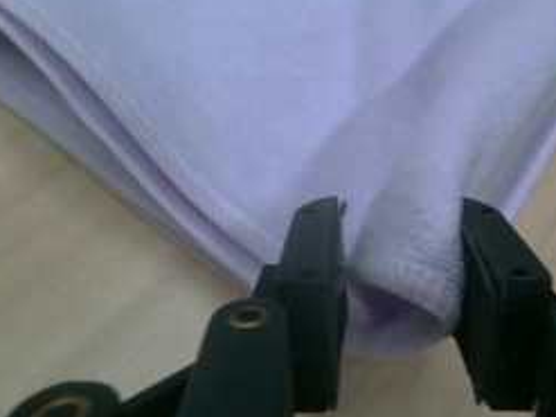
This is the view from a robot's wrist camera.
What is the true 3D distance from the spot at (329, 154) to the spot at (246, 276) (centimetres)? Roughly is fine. Around 5 cm
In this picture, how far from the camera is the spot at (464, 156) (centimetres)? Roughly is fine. Around 12 cm
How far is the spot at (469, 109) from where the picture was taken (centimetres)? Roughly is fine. Around 14 cm
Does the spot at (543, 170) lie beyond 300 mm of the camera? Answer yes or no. No
